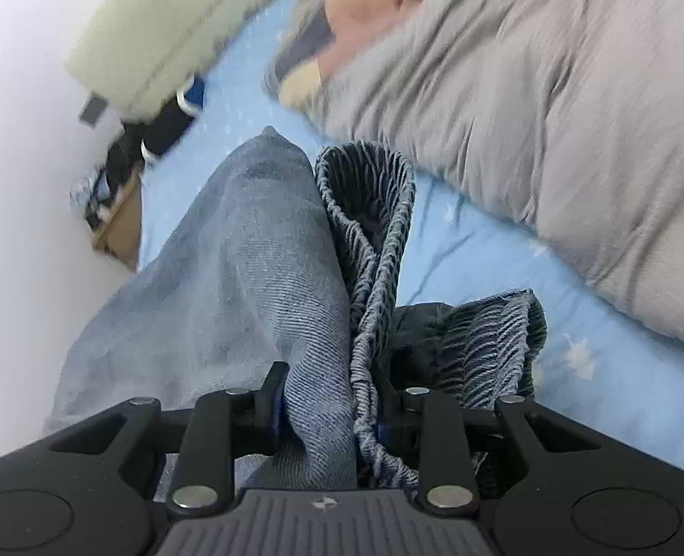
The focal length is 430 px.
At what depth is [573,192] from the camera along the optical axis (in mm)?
274

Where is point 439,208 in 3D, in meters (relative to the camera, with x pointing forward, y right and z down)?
(0.494, 0.116, -0.082)

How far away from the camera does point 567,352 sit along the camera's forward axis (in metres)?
0.341

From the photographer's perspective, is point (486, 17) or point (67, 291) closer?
point (486, 17)

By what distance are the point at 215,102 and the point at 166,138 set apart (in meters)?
0.255

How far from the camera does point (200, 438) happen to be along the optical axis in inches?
2.83

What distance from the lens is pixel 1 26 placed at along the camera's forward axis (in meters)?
1.040

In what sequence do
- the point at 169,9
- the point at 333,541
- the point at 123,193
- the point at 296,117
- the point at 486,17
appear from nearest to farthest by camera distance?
1. the point at 333,541
2. the point at 486,17
3. the point at 296,117
4. the point at 169,9
5. the point at 123,193

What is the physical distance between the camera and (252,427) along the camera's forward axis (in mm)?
86

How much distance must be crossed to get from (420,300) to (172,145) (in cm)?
118.0

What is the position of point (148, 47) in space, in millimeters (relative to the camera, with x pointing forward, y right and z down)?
(1269, -694, -830)

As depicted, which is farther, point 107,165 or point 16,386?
point 107,165

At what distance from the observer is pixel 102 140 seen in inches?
62.54

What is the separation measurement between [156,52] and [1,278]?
0.974 meters

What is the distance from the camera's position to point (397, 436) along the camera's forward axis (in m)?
0.089

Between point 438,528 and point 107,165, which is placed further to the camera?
point 107,165

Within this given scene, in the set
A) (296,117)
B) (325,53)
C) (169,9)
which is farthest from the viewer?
(169,9)

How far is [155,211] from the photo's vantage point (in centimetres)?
120.1

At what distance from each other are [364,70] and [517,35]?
0.753 ft

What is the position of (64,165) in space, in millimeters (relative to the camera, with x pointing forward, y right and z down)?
(1580, -1243, -497)

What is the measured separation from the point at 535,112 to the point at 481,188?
10.2cm

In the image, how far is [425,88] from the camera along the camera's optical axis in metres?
0.436

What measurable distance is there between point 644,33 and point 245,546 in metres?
0.365
